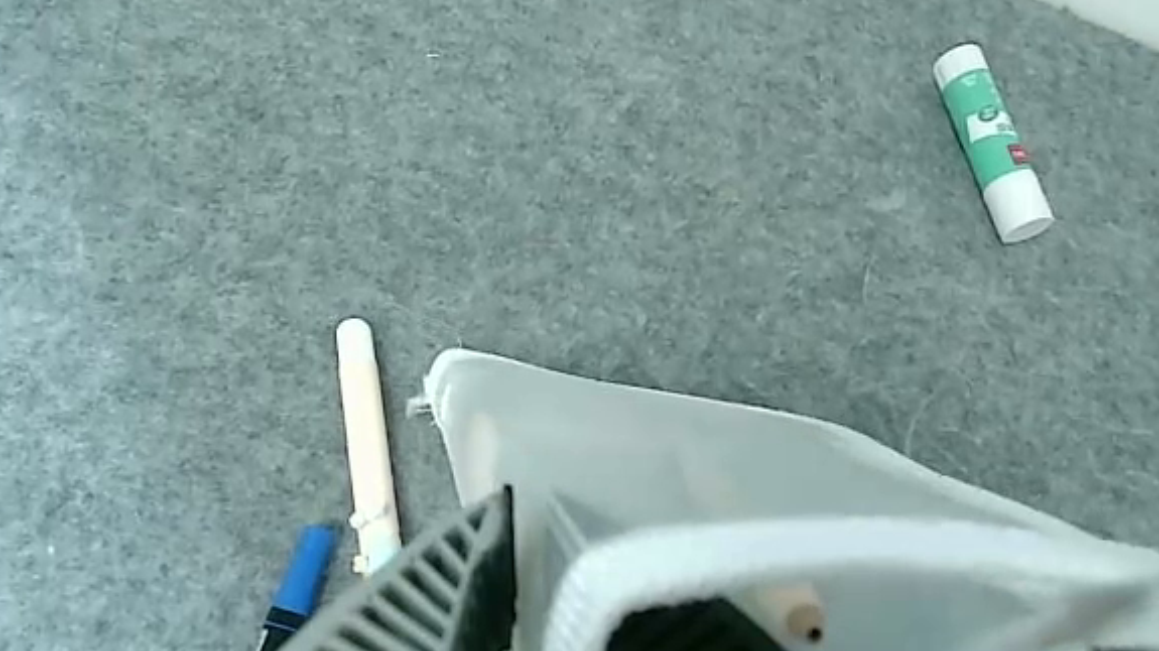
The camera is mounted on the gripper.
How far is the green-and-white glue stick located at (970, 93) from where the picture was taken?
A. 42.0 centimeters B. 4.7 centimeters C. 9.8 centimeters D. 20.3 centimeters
A
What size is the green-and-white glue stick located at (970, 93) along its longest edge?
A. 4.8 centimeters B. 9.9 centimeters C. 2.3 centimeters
B
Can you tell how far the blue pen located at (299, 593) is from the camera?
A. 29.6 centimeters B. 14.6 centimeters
A
